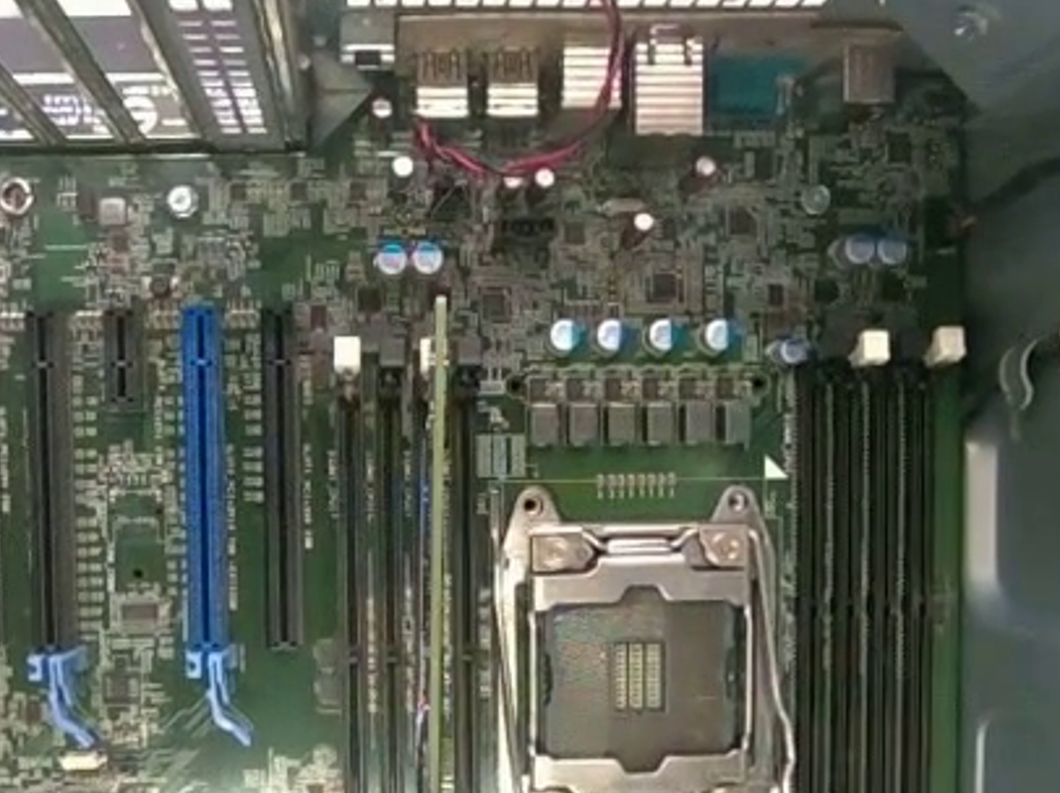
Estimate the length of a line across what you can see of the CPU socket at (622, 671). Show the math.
Real size: about 7.6 cm
Endpoints: (502, 671), (776, 671)
Size in the image = 776 - 502 = 274 px
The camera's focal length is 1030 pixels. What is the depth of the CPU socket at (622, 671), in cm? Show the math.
Distance from the camera = focal length * real size / size in the image = 1030 * 7.6 / 274 = 28.6 cm
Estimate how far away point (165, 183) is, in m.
0.275
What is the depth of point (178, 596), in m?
0.280
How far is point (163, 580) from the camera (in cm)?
27.9
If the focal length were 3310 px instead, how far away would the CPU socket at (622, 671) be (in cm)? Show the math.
Distance from the camera = focal length * real size / size in the image = 3310 * 7.6 / 274 = 91.8 cm
